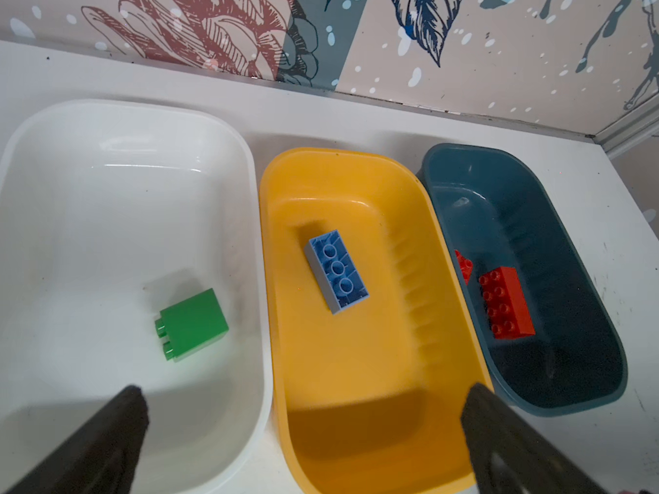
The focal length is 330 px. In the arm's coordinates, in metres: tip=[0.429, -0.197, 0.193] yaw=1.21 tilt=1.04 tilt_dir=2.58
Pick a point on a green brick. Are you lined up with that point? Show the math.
Green brick: at (192, 326)
Going straight down, the gripper lands at: (224, 414)
Offset right in the picture ~ -0.030 m
Offset up in the picture ~ 0.049 m
Picture right, in the arm's axes = (cos(yaw), sin(yaw)) = (cos(1.21), sin(1.21)) = (0.353, 0.936)
Picture up, in the arm's axes = (-sin(yaw), cos(yaw)) = (-0.936, 0.353)
Move = offset right * picture right + offset up * picture up = -0.030 * (0.353, 0.936) + 0.049 * (-0.936, 0.353) = (-0.056, -0.011) m
New position = tip + move = (0.429, -0.197) + (-0.056, -0.011) = (0.373, -0.208) m
Length of the move = sqrt((-0.056)**2 + (-0.011)**2) = 0.057 m
Lined up (within 0.02 m)? 0.057 >= 0.02, so no
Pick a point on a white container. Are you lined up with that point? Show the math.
White container: at (121, 225)
Going straight down, the gripper lands at: (224, 414)
Offset right in the picture ~ -0.098 m
Offset up in the picture ~ 0.129 m
Picture right, in the arm's axes = (cos(yaw), sin(yaw)) = (cos(1.21), sin(1.21)) = (0.353, 0.936)
Picture up, in the arm's axes = (-sin(yaw), cos(yaw)) = (-0.936, 0.353)
Move = offset right * picture right + offset up * picture up = -0.098 * (0.353, 0.936) + 0.129 * (-0.936, 0.353) = (-0.155, -0.046) m
New position = tip + move = (0.429, -0.197) + (-0.155, -0.046) = (0.274, -0.243) m
Length of the move = sqrt((-0.155)**2 + (-0.046)**2) = 0.162 m
Lined up (within 0.02 m)? 0.162 >= 0.02, so no
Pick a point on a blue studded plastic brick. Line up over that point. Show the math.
Blue studded plastic brick: at (338, 278)
Going straight down, the gripper lands at: (224, 414)
Offset right in the picture ~ 0.090 m
Offset up in the picture ~ 0.099 m
Picture right, in the arm's axes = (cos(yaw), sin(yaw)) = (cos(1.21), sin(1.21)) = (0.353, 0.936)
Picture up, in the arm's axes = (-sin(yaw), cos(yaw)) = (-0.936, 0.353)
Move = offset right * picture right + offset up * picture up = 0.090 * (0.353, 0.936) + 0.099 * (-0.936, 0.353) = (-0.061, 0.119) m
New position = tip + move = (0.429, -0.197) + (-0.061, 0.119) = (0.368, -0.078) m
Length of the move = sqrt((-0.061)**2 + 0.119**2) = 0.134 m
Lined up already (within 0.02 m)? 0.134 >= 0.02, so no
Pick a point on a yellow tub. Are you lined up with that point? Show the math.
Yellow tub: at (377, 369)
Going straight down, the gripper lands at: (224, 414)
Offset right in the picture ~ 0.129 m
Offset up in the picture ~ 0.030 m
Picture right, in the arm's axes = (cos(yaw), sin(yaw)) = (cos(1.21), sin(1.21)) = (0.353, 0.936)
Picture up, in the arm's axes = (-sin(yaw), cos(yaw)) = (-0.936, 0.353)
Move = offset right * picture right + offset up * picture up = 0.129 * (0.353, 0.936) + 0.030 * (-0.936, 0.353) = (0.017, 0.131) m
New position = tip + move = (0.429, -0.197) + (0.017, 0.131) = (0.446, -0.066) m
Length of the move = sqrt(0.017**2 + 0.131**2) = 0.132 m
Lined up (within 0.02 m)? 0.132 >= 0.02, so no
